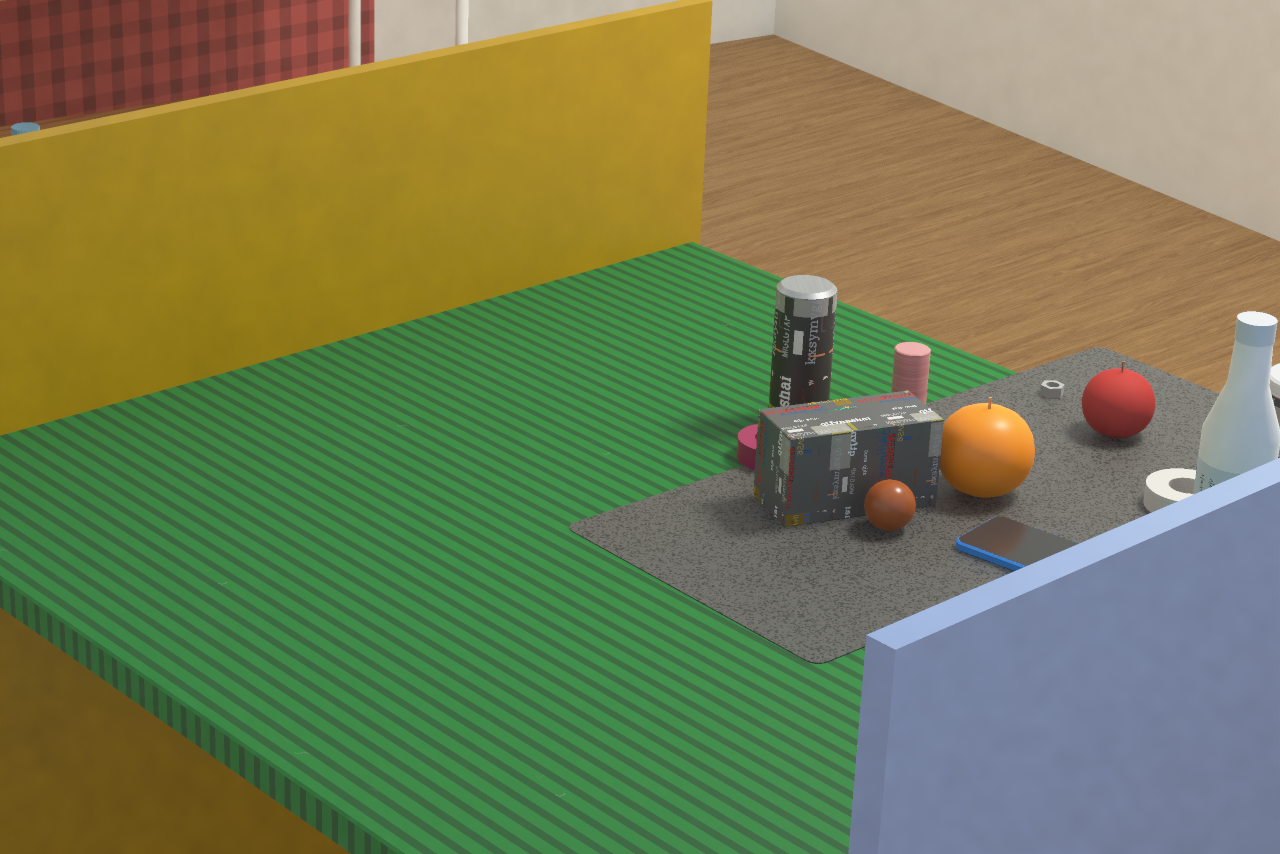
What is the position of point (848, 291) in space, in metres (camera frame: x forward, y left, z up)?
(4.802, -0.365, 0.237)

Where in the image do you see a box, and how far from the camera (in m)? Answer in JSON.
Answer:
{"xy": [844, 455], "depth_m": 2.235}

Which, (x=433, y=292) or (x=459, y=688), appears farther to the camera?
(x=433, y=292)

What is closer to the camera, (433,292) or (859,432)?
(859,432)

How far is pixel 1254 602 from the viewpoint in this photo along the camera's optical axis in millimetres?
1595

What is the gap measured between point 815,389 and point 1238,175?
2.991 meters

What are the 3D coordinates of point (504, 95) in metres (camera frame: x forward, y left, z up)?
(2.617, 0.129, 0.317)

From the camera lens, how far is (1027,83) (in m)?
5.627

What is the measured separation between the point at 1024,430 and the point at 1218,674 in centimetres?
70.4

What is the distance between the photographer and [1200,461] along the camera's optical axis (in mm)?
2120

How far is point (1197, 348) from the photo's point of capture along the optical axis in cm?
461.9

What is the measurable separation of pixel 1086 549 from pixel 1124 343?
3208 mm

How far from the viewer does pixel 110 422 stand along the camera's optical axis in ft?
7.818

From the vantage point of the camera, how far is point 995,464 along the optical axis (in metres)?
2.266

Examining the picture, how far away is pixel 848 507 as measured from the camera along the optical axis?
88.86 inches

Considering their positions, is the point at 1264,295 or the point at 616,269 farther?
the point at 1264,295

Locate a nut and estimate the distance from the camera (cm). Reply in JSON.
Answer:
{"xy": [1052, 389], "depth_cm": 250.7}

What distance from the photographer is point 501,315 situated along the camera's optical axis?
2.651 m

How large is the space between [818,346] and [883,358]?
22.1 cm
